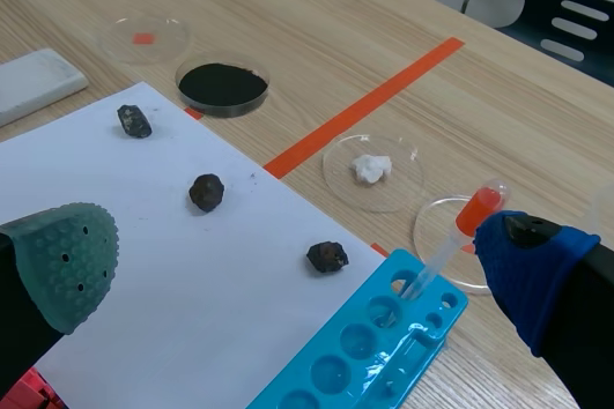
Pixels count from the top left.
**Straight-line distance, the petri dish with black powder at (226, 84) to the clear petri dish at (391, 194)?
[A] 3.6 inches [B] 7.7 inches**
B

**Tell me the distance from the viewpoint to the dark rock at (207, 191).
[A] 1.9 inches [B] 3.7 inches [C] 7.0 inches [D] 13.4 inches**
D

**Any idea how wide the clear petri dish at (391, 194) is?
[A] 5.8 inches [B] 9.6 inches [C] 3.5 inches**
C

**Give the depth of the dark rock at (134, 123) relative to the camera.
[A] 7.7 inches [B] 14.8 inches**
B

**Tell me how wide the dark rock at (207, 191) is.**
0.9 inches

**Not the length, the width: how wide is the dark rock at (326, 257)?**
0.9 inches

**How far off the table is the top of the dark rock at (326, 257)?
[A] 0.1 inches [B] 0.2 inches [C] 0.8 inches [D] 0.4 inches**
C

